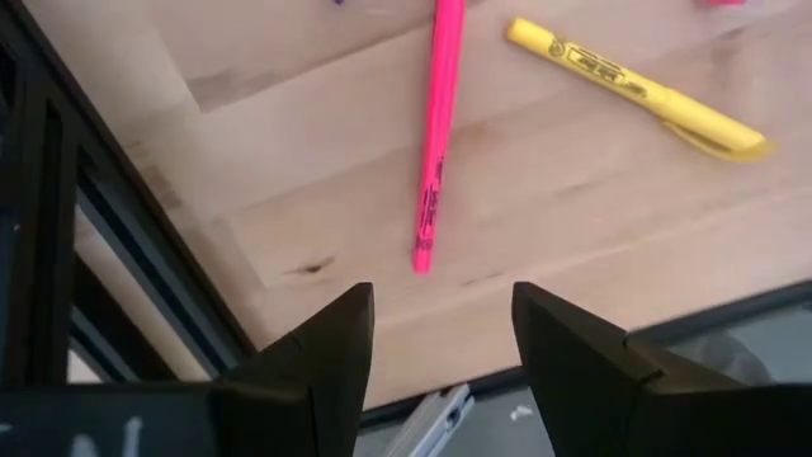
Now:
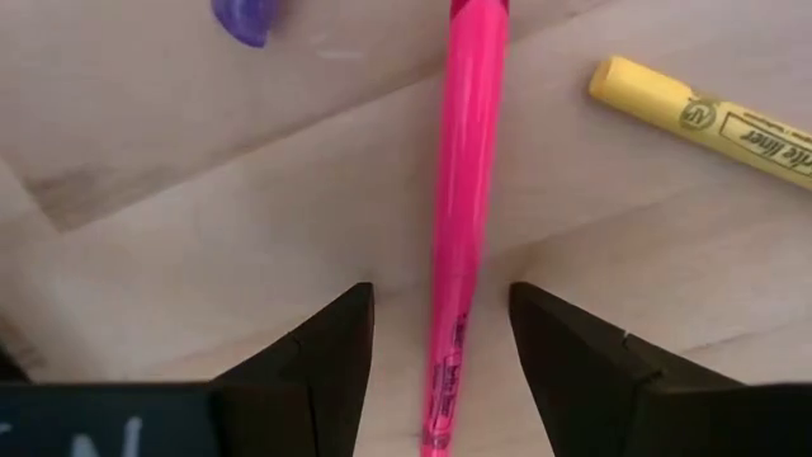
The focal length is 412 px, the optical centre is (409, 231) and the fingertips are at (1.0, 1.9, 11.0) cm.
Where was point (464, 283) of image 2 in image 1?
[444, 135]
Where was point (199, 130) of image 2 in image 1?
[296, 51]
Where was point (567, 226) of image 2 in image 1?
[497, 112]
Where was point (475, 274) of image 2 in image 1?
[446, 135]
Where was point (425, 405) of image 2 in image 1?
[415, 220]
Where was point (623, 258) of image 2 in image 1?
[526, 132]
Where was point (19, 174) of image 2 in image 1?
[183, 75]
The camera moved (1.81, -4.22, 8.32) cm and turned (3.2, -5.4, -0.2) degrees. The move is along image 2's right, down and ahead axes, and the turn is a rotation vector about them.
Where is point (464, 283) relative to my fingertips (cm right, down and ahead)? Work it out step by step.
In image 1: (444, 135)
Lens distortion: small
With the camera's turn undone = (444, 135) rotated by (-3.2, 5.4, 0.2) degrees = (483, 158)
Disparity in y = 158 - 283 = -125 px
Pixels from centre = 158 - 231 = -73 px
Depth = (focal length × move down - pixels from centre × move ahead) / disparity = (412 × (-4.22) - (-73) × 8.32) / (-125) = (-1738.64 - (-607.36)) / (-125) = -1131.28 / (-125) = 9.1 cm
Right of the camera = (x - centre x) × depth / focal length = (464 - 409) × 9.1 / 412 = 1.2 cm
Down from the camera = (y - centre y) × depth / focal length = (283 - 231) × 9.1 / 412 = 1.1 cm
From the fingertips = (right, down, depth) - fingertips = (1.2, 1.1, 9.1) - (1.0, 1.9, 11.0) = (0.2, -0.8, -1.9) cm
Between the fingers? maybe
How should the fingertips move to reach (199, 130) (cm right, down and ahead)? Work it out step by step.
In image 1: (296, 51)
Lens distortion: small
With the camera's turn undone = (296, 51) rotated by (-3.2, 5.4, 0.2) degrees = (339, 81)
Disparity in x = 339 - 199 = 140 px
Pixels from centre = 339 - 409 = -70 px
Depth = (focal length × move right - pixels from centre × move ahead) / disparity = (412 × 1.81 - (-70) × 8.32) / 140 = (745.72 - (-582.4)) / 140 = 1328.12 / 140 = 9.5 cm
Right of the camera = (x - centre x) × depth / focal length = (199 - 409) × 9.5 / 412 = -4.8 cm
Down from the camera = (y - centre y) × depth / focal length = (130 - 231) × 9.5 / 412 = -2.3 cm
From the fingertips = (right, down, depth) - fingertips = (-4.8, -2.3, 9.5) - (1.0, 1.9, 11.0) = (-5.8, -4.2, -1.5) cm
Between the fingers? no
